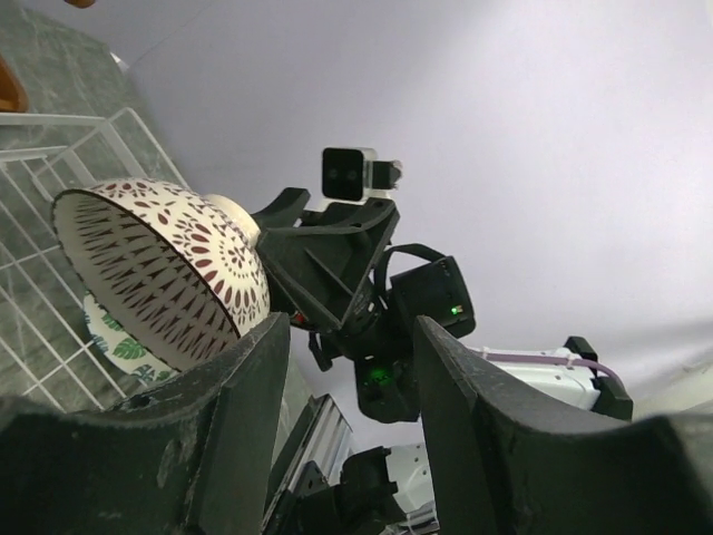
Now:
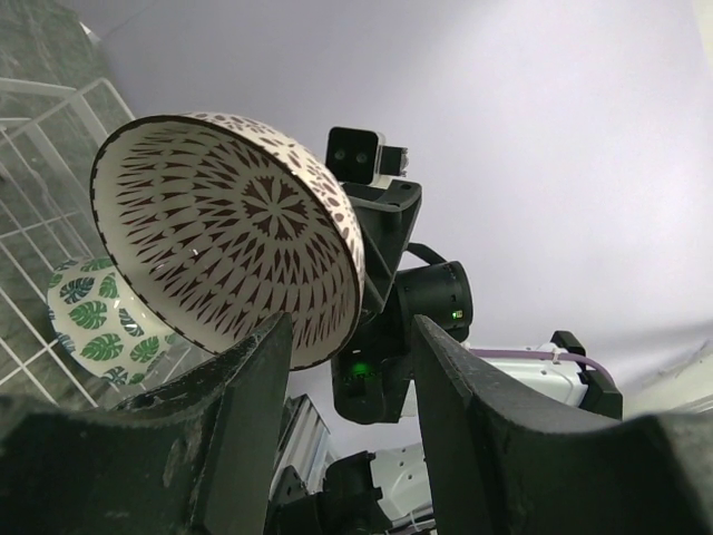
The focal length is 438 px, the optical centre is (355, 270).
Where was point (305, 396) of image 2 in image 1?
[328, 395]
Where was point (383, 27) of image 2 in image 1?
[390, 38]
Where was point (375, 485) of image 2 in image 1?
[391, 479]
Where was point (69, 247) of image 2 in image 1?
hidden
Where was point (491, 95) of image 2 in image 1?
[498, 98]
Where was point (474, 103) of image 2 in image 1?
[481, 106]
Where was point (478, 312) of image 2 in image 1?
[494, 311]
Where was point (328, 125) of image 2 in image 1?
[340, 135]
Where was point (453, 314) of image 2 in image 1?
[453, 310]
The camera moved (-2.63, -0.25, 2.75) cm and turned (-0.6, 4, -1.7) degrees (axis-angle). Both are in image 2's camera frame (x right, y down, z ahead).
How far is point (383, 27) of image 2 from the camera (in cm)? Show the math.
Same point in image 1: (390, 38)
Lens distortion: small
Without the rotation = (390, 38) rotated by (0.6, -4, 1.7) degrees = (366, 34)
Parallax in x = 366 - 383 = -17 px
Pixels from centre = 366 - 355 = 11 px
Depth = (focal length * move right - pixels from centre * move ahead) / parallax = (438 * (-2.63) - 11 * 2.75) / (-17) = (-1151.94 - 30.25) / (-17) = -1182.19 / (-17) = 69.5 cm
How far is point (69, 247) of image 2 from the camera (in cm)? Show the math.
Same point in image 1: hidden, so can't triangulate
Estimated depth ~ 43.9 cm
